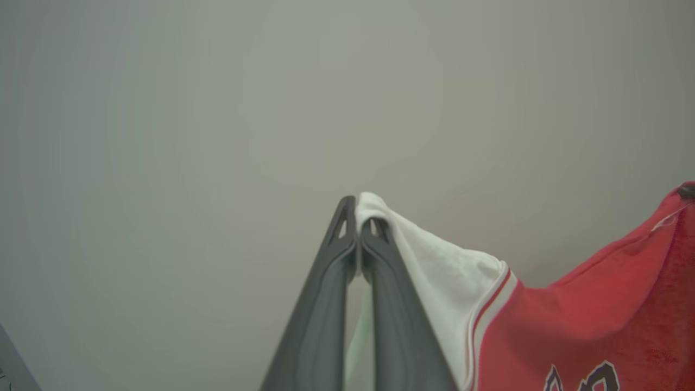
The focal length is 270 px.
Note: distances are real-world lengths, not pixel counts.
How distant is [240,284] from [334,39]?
34.5 centimetres

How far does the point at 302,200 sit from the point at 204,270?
138 millimetres

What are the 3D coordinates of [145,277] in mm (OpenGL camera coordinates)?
(-232, -106, -294)

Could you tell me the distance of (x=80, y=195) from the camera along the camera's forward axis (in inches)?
10.70

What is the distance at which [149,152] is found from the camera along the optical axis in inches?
11.26

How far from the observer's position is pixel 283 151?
1.055 ft

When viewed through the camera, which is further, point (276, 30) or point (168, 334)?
point (276, 30)

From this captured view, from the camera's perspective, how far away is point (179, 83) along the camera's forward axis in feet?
1.058

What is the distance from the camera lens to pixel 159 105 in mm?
313

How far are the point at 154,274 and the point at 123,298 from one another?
49 mm

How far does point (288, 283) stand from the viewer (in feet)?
1.033

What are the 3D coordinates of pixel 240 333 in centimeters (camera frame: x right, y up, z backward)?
(-13.3, -18.6, -32.3)

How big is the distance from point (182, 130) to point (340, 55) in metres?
0.227

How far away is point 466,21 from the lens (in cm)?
42.4

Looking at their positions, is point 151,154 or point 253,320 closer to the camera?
point 151,154

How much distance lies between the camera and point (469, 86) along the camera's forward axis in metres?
0.423

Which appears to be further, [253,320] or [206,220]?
[253,320]

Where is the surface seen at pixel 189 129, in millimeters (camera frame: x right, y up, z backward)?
(-186, 66, -308)

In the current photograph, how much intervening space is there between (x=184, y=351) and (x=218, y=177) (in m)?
0.222

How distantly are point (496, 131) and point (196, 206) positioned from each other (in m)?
0.452

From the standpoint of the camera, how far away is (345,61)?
371 millimetres
